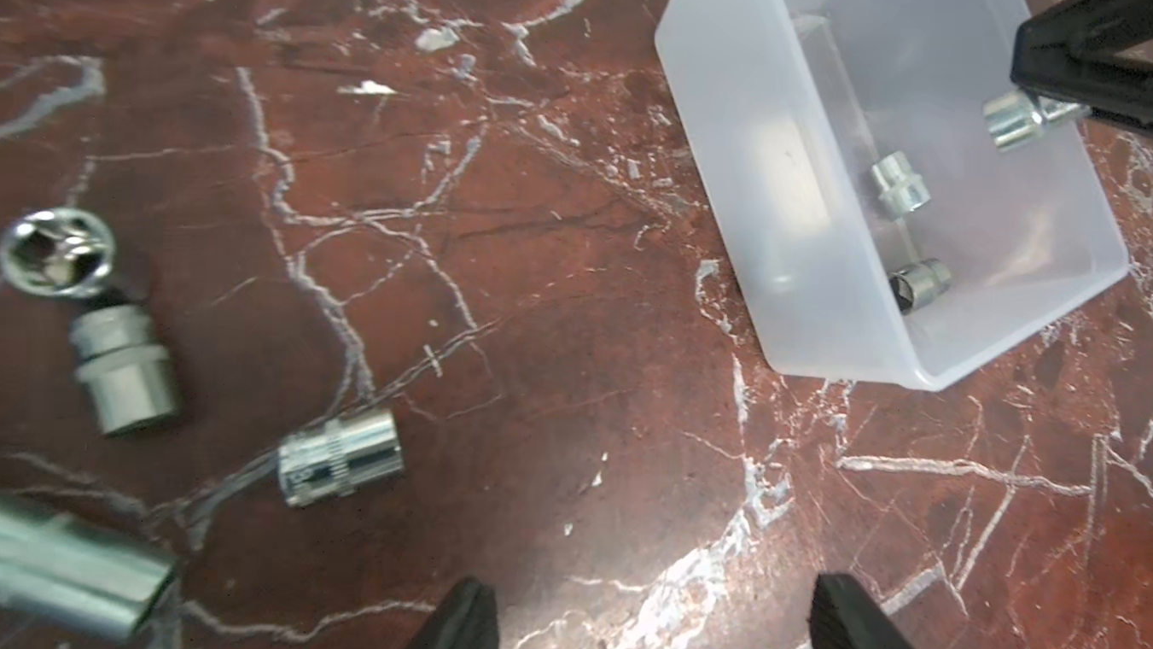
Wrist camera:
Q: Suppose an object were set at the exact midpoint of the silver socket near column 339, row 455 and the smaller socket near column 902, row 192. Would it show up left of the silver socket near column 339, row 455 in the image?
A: no
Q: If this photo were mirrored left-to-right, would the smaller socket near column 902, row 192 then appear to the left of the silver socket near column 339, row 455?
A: yes
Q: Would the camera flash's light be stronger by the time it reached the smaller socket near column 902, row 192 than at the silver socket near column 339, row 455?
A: no
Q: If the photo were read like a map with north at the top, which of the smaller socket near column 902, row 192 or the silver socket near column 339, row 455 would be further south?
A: the silver socket
